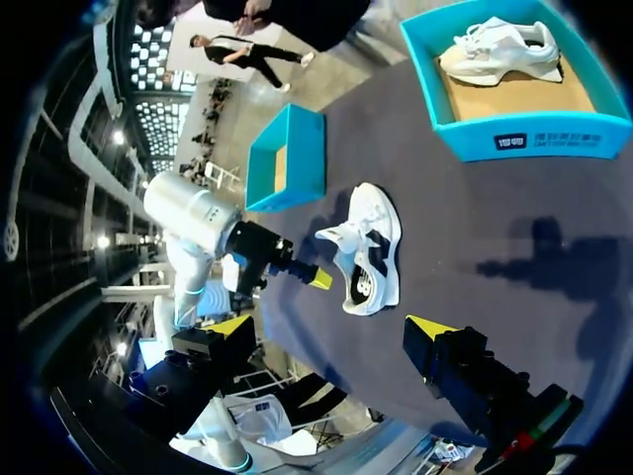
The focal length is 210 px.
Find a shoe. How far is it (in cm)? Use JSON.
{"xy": [371, 248], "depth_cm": 40.6}
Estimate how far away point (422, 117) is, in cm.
36.8
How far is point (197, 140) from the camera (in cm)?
557.8
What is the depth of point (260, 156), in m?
0.848
